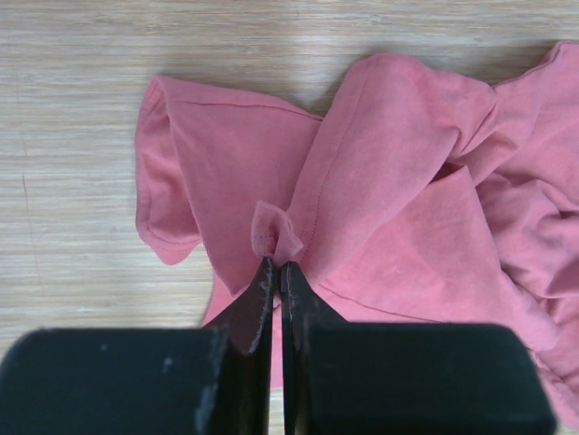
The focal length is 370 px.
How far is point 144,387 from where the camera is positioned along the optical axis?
0.099 ft

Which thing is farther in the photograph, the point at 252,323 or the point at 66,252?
the point at 66,252

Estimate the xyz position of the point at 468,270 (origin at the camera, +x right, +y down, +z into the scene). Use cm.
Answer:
(12.6, 3.7, 25.6)

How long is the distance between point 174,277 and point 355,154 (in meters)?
0.175

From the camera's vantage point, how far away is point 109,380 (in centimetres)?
3.1

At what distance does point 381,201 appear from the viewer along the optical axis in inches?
8.27

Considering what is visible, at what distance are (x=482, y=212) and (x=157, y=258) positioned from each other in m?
0.237

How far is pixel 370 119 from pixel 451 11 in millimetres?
89

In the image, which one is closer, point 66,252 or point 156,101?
point 156,101

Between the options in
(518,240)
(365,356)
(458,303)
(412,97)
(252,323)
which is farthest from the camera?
(458,303)

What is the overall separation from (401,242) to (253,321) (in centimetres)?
20.2

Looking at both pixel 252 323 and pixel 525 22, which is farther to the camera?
pixel 525 22

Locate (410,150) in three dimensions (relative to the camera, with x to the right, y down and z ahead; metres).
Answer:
(0.071, -0.039, 0.216)

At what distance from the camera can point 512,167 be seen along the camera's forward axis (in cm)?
25.9

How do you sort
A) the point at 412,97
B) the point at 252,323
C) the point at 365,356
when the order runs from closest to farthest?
the point at 365,356
the point at 252,323
the point at 412,97

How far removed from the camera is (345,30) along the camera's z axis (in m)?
0.226

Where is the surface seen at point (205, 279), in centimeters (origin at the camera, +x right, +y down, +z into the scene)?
(-6.8, 5.0, 29.5)

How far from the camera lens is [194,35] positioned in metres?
0.223

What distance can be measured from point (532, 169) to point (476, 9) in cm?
11.6

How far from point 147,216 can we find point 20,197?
96 millimetres

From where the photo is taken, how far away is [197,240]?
0.843 ft

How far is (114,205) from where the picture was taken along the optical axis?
0.265 meters

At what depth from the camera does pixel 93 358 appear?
0.032 meters
